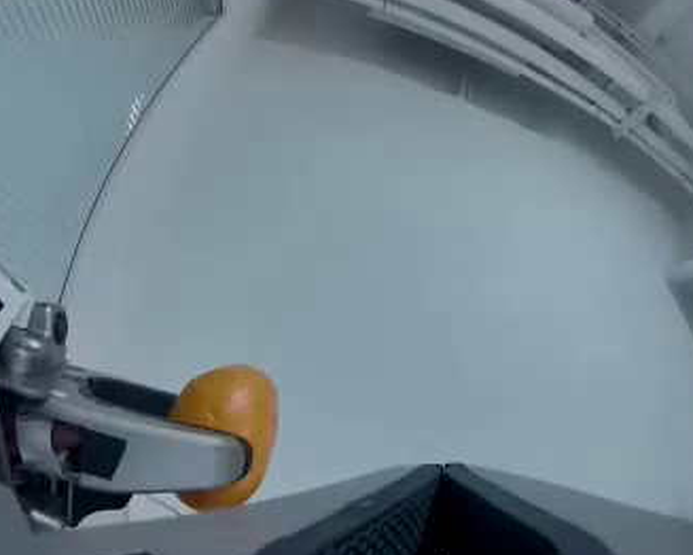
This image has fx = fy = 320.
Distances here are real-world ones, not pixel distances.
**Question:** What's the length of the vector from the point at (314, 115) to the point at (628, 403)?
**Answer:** 2.09 metres

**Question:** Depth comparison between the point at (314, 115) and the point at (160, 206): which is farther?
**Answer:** the point at (314, 115)

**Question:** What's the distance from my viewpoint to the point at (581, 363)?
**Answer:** 1.17 metres

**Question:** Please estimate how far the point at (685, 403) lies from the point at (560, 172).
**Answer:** 1.70 metres

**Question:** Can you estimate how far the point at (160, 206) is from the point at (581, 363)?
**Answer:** 1.90 metres

